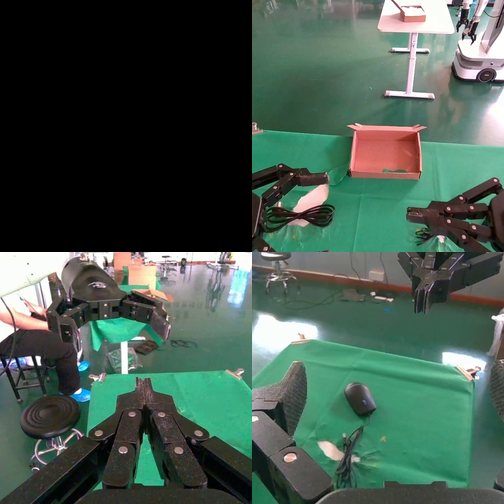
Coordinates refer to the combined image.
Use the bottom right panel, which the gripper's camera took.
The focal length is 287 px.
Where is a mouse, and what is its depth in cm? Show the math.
Location: (360, 397)
Edge pixels: (351, 382), (368, 415)
Size in pixels = sqrt((368 - 351)^2 + (415 - 382)^2) = 37 px
Physical size: about 9.1 cm
Distance = focal length * physical size / size in pixels = 287 * 9.1 / 37 = 70.6 cm
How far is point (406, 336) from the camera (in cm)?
236.1
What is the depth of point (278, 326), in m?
2.431
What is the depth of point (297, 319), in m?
2.563
